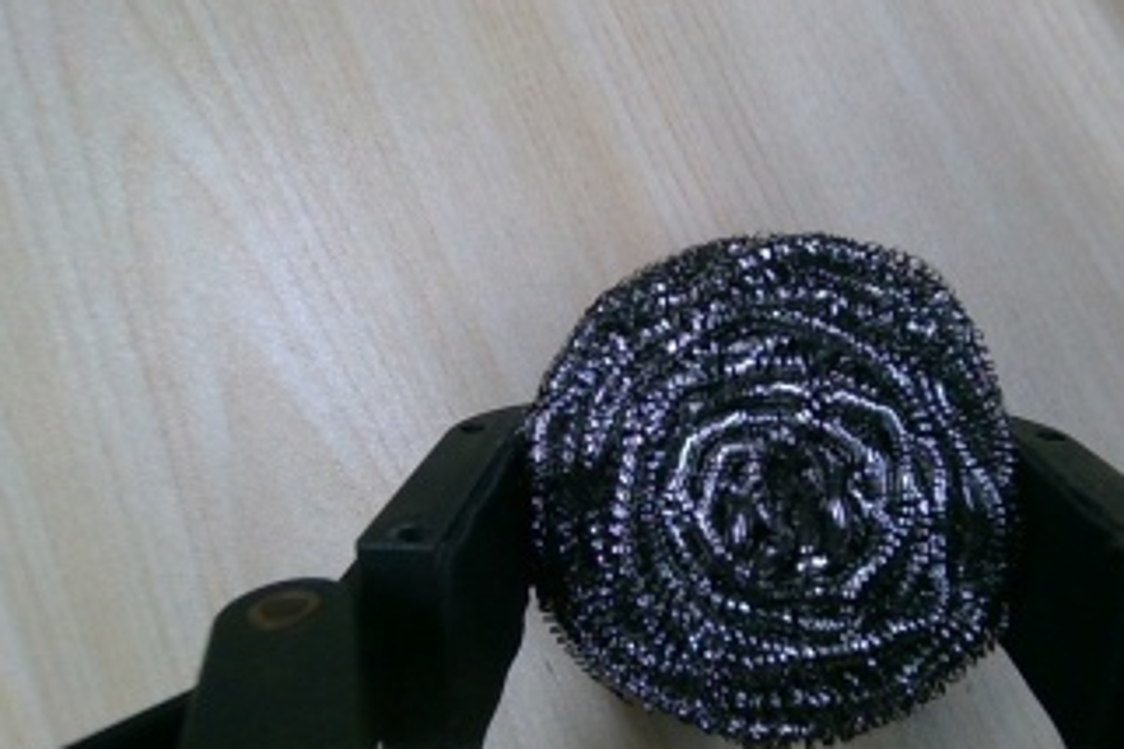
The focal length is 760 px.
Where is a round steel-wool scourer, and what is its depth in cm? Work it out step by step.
Pixel: (772, 428)
Opposite edges: (758, 241), (788, 744)
Apparent size = √((788 − 758)² + (744 − 241)²) = 504 px
True size ≈ 4.6 cm
Depth = focal length × true size / apparent size = 760 × 4.6 / 504 = 6.9 cm
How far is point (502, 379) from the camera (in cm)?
11.9
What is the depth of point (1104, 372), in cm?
11.8
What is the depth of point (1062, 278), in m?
0.119
